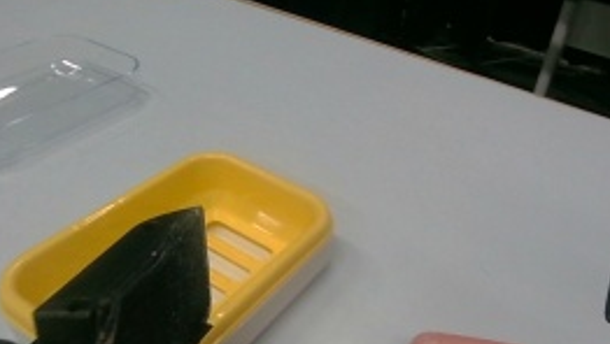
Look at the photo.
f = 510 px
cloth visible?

no

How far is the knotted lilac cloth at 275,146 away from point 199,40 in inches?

I can't answer that: there isn't a knotted lilac cloth in the photo.

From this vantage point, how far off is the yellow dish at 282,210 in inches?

~10.6 inches

